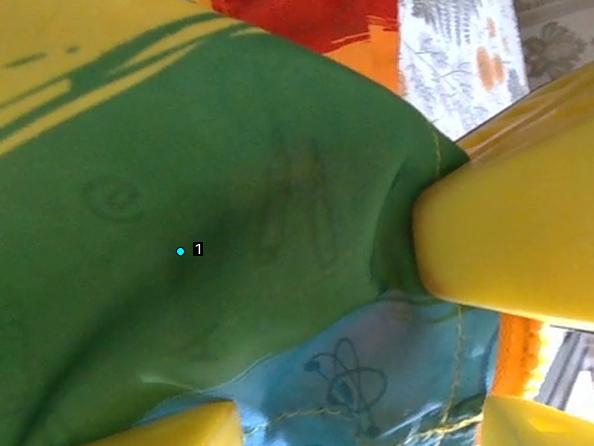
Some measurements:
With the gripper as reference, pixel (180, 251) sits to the left.
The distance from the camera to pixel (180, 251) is 8.0 cm.
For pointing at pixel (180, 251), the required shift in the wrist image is up.
